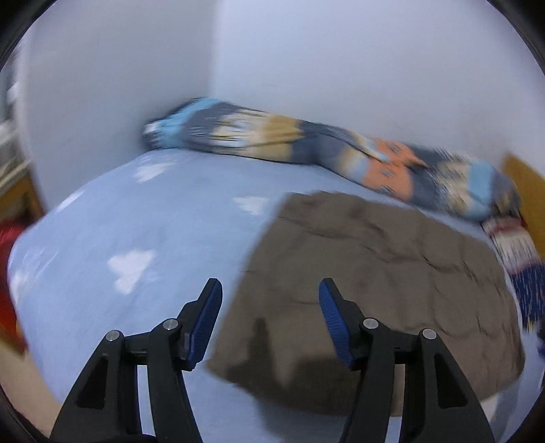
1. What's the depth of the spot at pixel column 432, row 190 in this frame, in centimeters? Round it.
That's 57 cm.
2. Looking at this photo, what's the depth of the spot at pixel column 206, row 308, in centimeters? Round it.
Maybe 8 cm.
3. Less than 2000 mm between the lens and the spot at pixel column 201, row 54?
Yes.
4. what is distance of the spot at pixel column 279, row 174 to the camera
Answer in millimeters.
633 mm, roughly.
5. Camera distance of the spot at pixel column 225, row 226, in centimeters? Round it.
Roughly 42 cm from the viewpoint.
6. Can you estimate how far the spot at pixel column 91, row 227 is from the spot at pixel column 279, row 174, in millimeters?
Best guess: 554 mm.
